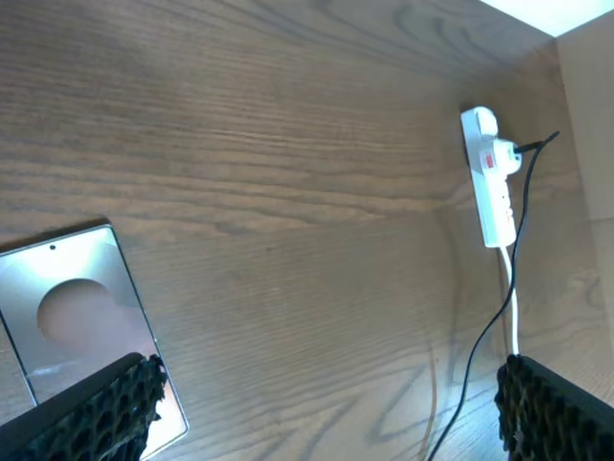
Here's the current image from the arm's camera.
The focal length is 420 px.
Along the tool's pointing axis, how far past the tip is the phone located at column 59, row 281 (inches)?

6

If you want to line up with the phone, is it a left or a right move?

left

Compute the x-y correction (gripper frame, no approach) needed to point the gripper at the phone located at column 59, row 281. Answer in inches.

left by 7, down by 3

